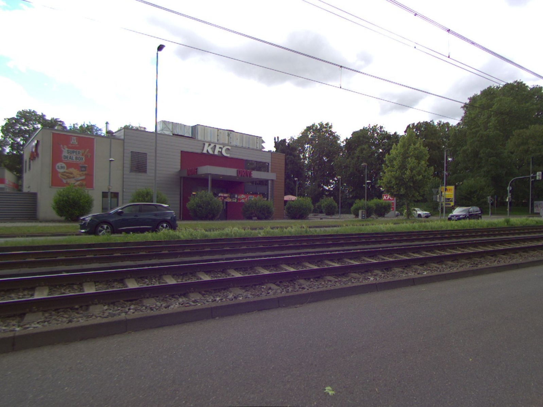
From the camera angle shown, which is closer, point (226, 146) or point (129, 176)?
point (129, 176)

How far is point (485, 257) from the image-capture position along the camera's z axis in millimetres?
8776

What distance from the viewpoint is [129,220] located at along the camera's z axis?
15447 millimetres

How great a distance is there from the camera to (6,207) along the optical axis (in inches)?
977

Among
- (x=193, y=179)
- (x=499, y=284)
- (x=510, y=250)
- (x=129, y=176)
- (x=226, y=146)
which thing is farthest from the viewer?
(x=226, y=146)

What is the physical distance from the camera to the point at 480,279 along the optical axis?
22.3 feet

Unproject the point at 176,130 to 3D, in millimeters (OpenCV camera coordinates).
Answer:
(-9615, -7172, 33801)

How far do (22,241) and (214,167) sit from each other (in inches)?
809

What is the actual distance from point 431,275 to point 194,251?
221 inches

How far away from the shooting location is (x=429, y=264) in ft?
25.3

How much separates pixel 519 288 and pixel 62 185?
2365 centimetres

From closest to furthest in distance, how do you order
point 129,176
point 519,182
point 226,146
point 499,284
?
1. point 499,284
2. point 129,176
3. point 226,146
4. point 519,182

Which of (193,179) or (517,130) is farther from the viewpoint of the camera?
(517,130)

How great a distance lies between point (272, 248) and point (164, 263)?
3.74 metres

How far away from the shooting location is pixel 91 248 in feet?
28.8

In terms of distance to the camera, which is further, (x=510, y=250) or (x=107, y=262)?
(x=510, y=250)

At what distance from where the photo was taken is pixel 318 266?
7.54m

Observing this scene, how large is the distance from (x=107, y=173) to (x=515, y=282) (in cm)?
2857

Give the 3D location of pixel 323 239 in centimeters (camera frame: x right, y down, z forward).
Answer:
(203, 136, 1323)

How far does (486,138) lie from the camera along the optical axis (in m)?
61.8

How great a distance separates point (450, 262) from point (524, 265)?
2.02m

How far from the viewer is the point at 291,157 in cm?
6066

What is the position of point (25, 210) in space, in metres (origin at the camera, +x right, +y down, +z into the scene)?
(-19.27, 0.54, 25.67)
